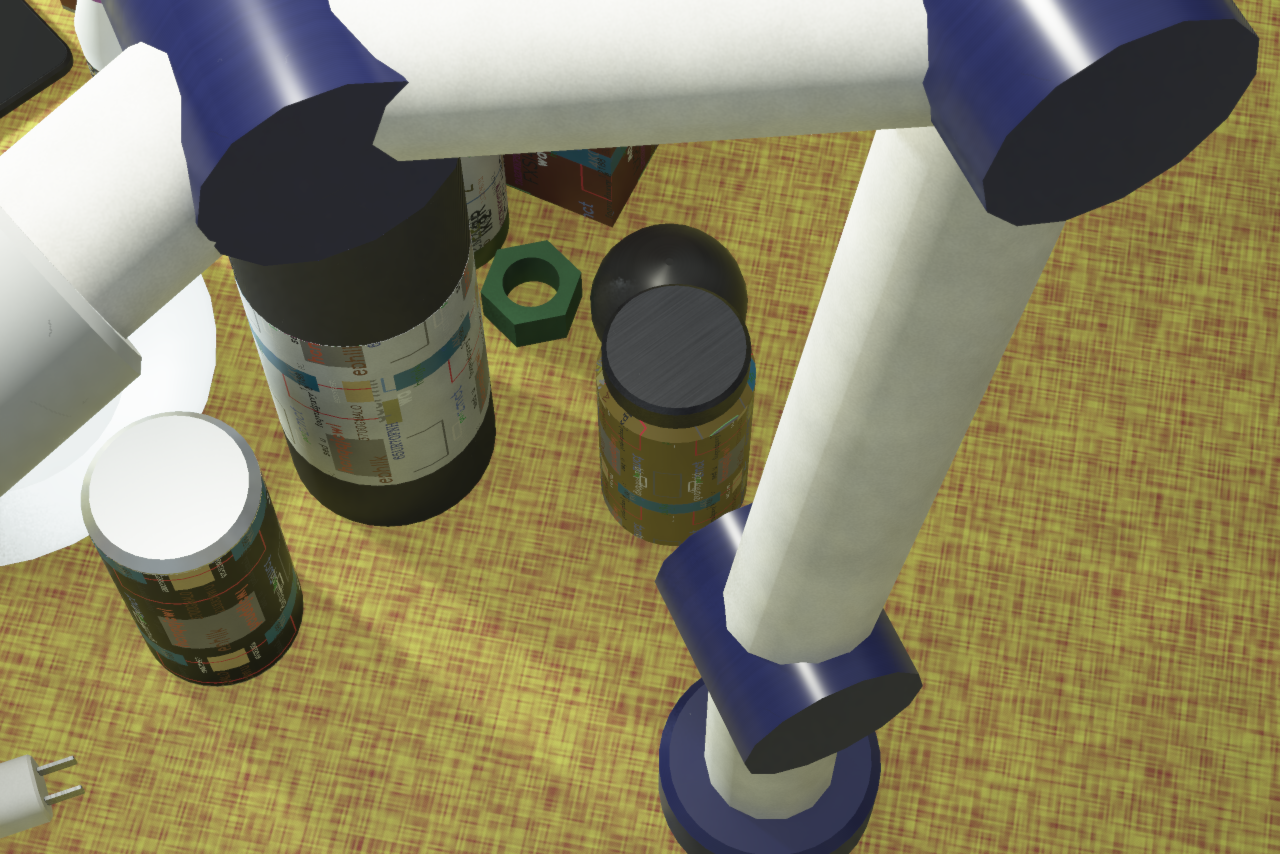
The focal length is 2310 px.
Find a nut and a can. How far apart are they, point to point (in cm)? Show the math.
Nut: at (529, 269), depth ≈ 101.0 cm
Can: at (194, 546), depth ≈ 82.8 cm
Gap in the image plane ≈ 15.8 cm
Depth gap = 101.0 − 82.8 = 18.2 cm
Total distance = √(gap in the image plane² + depth gap²) = √(15.8² + 18.2²) = 24.1 cm
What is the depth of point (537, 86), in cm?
50.4
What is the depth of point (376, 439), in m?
0.89
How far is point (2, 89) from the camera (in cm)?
105.7
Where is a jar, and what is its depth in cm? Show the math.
Pixel: (674, 411)
Opposite edges: (598, 415), (752, 415)
Size in pixels = 752 − 598 = 154 px
True size ≈ 5.9 cm
Distance from the camera = focal length × true size / size in pixels = 2310 × 5.9 / 154 = 88.5 cm
